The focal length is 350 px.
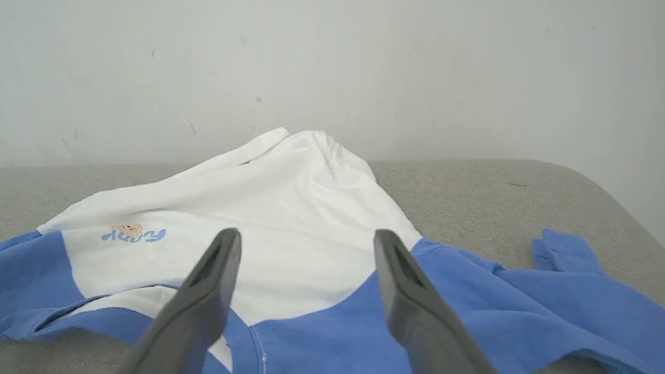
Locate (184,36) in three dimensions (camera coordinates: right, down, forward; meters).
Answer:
(-0.219, -0.222, 0.502)

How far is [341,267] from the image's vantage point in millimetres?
277

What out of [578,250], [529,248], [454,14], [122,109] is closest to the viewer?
[578,250]

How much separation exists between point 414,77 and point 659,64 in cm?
33.9

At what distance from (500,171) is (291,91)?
0.317 meters

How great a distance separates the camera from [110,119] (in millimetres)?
587

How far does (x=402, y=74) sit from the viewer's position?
0.523 m

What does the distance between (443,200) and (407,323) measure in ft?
1.030

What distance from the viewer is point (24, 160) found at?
650 millimetres

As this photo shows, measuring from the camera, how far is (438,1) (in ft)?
1.525

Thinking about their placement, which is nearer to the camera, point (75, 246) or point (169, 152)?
point (75, 246)

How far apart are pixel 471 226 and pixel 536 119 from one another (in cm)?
31.5

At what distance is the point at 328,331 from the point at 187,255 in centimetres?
13.9

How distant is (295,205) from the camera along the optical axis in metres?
0.358

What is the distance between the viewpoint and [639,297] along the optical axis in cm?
21.9

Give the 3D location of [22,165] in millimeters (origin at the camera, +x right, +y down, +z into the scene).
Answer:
(-632, -44, 657)

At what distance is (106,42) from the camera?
511mm

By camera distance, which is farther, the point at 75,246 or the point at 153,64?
the point at 153,64

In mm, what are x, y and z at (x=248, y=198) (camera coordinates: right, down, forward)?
(-91, 12, 371)

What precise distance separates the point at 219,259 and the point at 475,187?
0.368 metres

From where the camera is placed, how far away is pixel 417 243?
11.98 inches

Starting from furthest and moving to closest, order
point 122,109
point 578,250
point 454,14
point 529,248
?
point 122,109 > point 454,14 > point 529,248 > point 578,250
